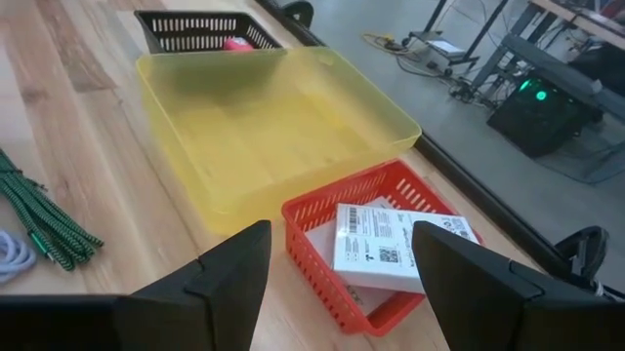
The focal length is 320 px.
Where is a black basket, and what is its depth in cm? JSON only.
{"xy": [195, 28], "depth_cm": 42.2}
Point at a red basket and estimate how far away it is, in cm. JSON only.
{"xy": [322, 263], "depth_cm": 22.1}
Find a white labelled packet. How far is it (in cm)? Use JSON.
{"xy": [385, 239], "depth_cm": 25.0}
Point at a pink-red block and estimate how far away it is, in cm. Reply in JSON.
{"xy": [232, 43], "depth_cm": 42.8}
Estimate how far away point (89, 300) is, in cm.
3.5
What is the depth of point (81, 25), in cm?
41.2
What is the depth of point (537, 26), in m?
2.568
